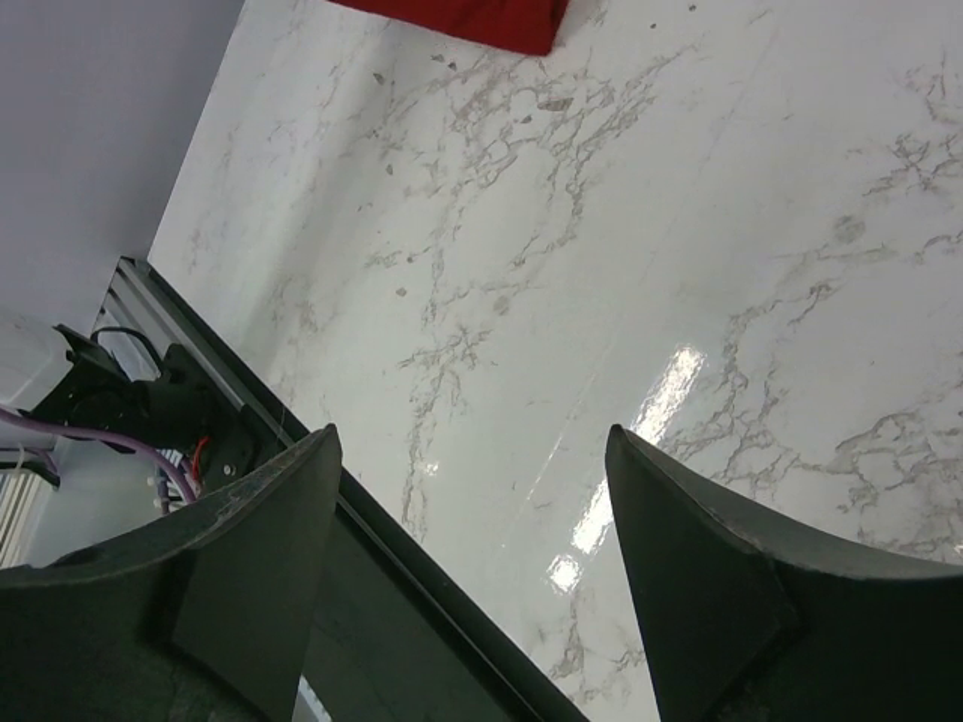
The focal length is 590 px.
The red cloth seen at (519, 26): still ahead of the fingertips after they advance 0.84 meters in the direction they face?
Answer: no
How far do I shift left or right to line up with the red cloth? Report lengths in metres.
Answer: 0.032 right
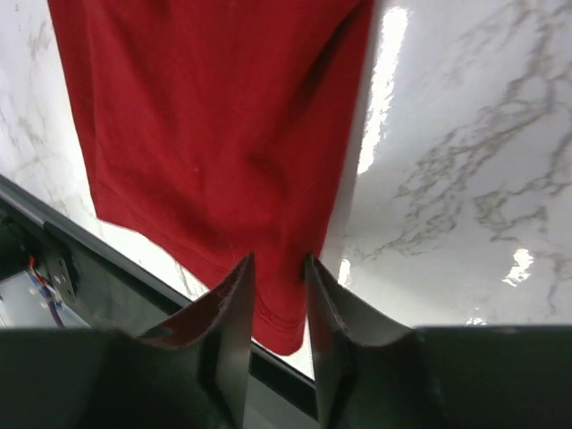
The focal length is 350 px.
The red cloth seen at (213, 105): still ahead of the fingertips after they advance 0.04 meters in the direction they face?
Answer: yes
How far do I shift left or right to line up with the red cloth? Report lengths in metres.
Answer: 0.029 left
